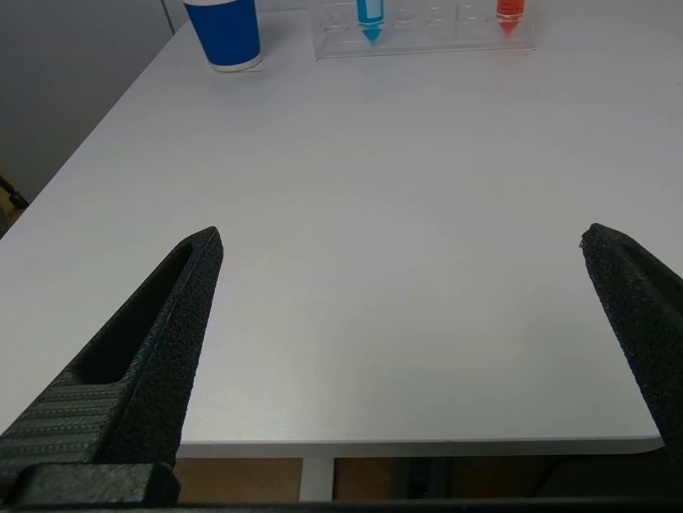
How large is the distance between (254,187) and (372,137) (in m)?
0.111

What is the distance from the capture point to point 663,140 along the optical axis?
1.154 feet

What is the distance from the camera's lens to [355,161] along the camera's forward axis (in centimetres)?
37.6

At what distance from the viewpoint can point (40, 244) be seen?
348mm

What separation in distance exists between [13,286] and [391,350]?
258 mm

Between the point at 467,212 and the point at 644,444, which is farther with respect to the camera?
the point at 467,212

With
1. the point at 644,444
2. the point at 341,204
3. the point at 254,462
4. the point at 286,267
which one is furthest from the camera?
the point at 341,204

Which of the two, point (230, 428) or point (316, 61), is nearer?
point (230, 428)

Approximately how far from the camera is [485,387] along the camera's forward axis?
0.746 ft

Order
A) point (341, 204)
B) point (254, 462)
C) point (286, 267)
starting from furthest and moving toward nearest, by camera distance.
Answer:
point (341, 204)
point (286, 267)
point (254, 462)

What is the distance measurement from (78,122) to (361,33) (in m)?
0.592

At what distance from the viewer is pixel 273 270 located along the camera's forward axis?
0.301 meters

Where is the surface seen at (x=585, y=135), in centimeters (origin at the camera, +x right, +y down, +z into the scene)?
(20.4, -10.1, 36.7)

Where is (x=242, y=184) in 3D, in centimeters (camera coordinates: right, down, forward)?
(-7.8, -5.8, 37.1)

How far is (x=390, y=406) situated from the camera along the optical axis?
22.8cm

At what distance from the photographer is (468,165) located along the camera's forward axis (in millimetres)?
355

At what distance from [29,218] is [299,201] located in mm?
213

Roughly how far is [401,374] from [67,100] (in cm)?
82.6

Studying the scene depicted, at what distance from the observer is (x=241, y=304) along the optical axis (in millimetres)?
284

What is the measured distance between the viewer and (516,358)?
23.6cm

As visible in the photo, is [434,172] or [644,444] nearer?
[644,444]

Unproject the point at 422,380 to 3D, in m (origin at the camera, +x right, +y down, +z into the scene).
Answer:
(0.042, 0.064, 0.235)

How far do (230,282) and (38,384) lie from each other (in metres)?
0.115
